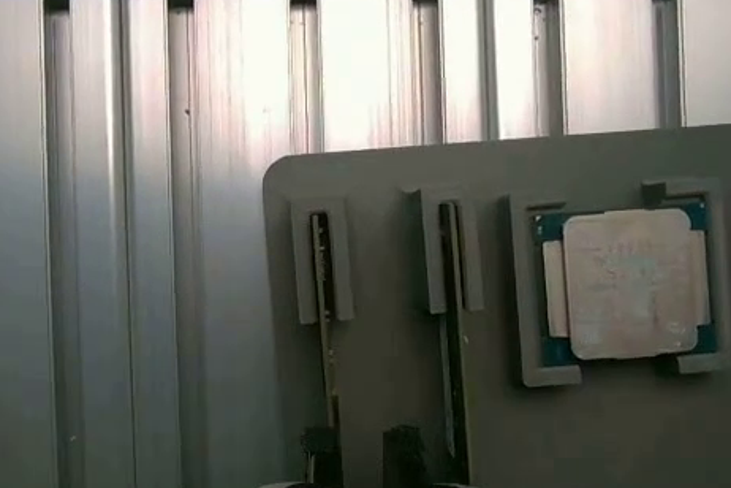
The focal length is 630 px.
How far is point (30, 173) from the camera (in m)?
0.201
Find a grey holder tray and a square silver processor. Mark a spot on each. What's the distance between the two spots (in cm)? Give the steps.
Grey holder tray: at (685, 450), depth ≈ 19.6 cm
Square silver processor: at (627, 281), depth ≈ 18.2 cm
Difference across the image ≈ 6.0 cm
Depth difference = 19.6 - 18.2 = 1.4 cm
Straight-line distance = sqrt(difference across the image^2 + depth difference^2) = sqrt(6.0^2 + 1.4^2) = 6.2 cm
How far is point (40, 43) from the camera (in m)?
0.203
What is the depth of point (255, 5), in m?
0.205
